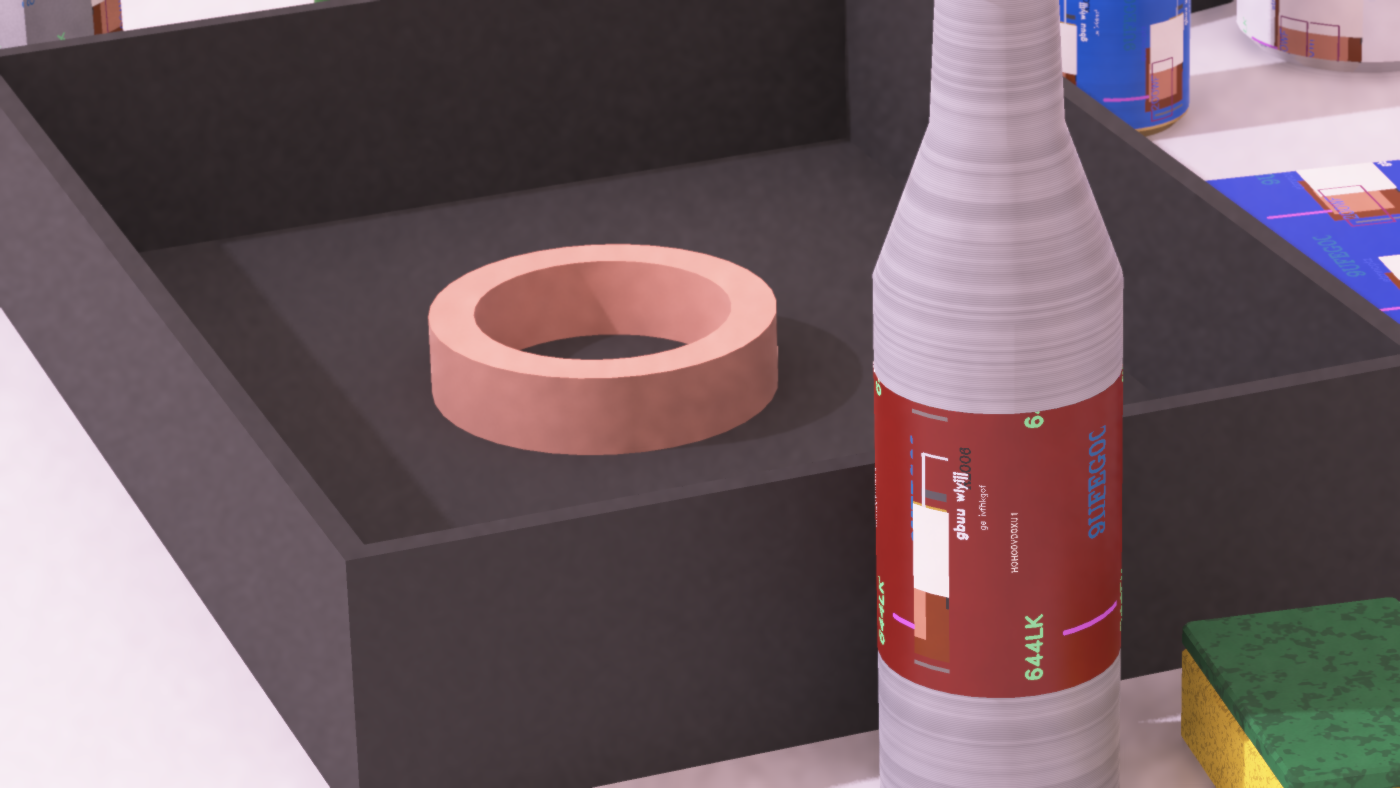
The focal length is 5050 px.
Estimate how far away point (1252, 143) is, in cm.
167.4
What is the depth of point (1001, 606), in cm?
121.1
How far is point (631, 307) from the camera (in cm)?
152.7
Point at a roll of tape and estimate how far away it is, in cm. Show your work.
Location: (612, 389)
Opposite edges: (430, 355), (776, 344)
Apparent span = sqrt((776 - 430)^2 + (355 - 344)^2) = 346 px
Physical span: about 10.1 cm
Depth = focal length * physical span / apparent span = 5050 * 10.1 / 346 = 147.4 cm
